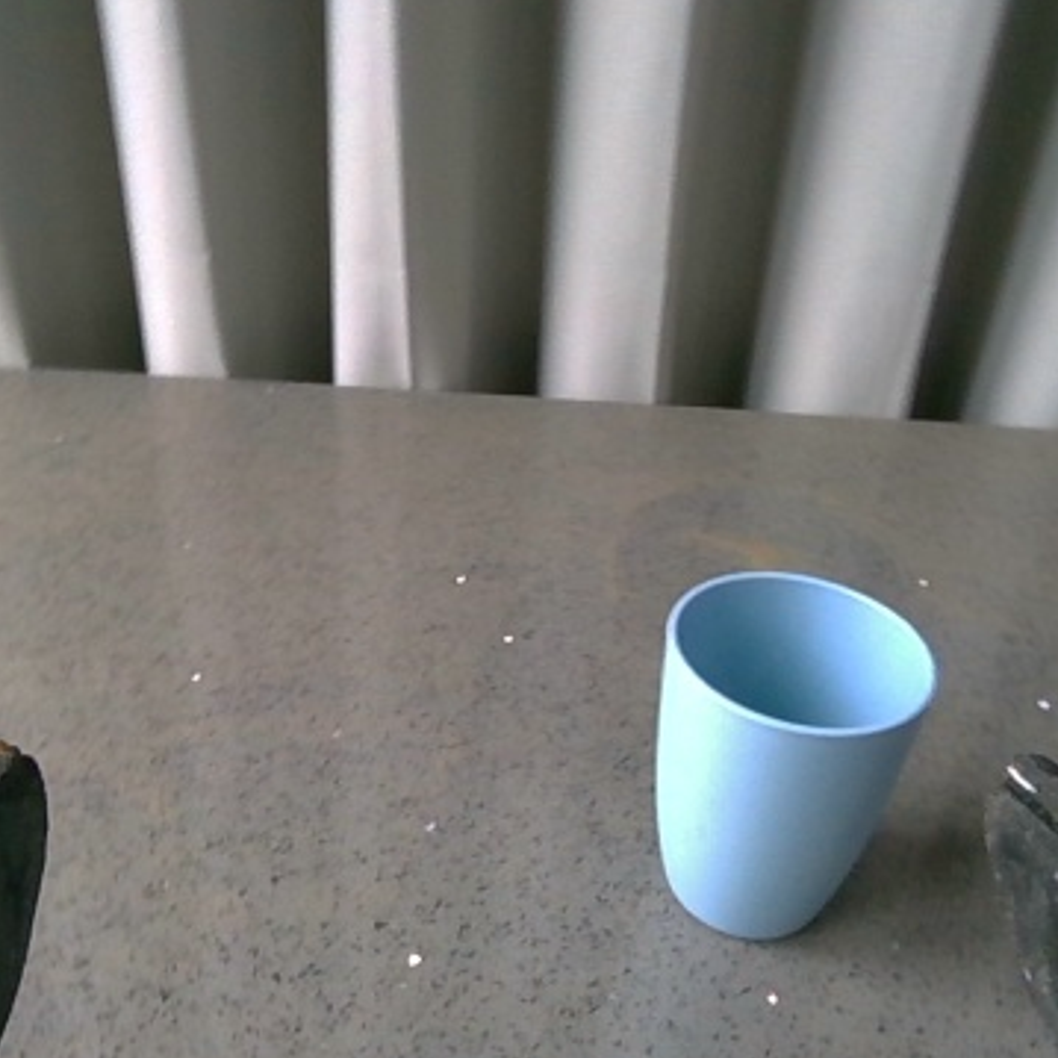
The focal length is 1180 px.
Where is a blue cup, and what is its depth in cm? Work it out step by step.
Location: (797, 679)
Opposite edges: (690, 910), (832, 583)
Size in pixels = √((832 - 690)² + (910 - 583)²) = 357 px
True size ≈ 11.6 cm
Depth = focal length × true size / size in pixels = 1180 × 11.6 / 357 = 38.3 cm
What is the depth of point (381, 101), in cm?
62.4
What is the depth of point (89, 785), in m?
0.439
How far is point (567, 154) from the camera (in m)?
0.657
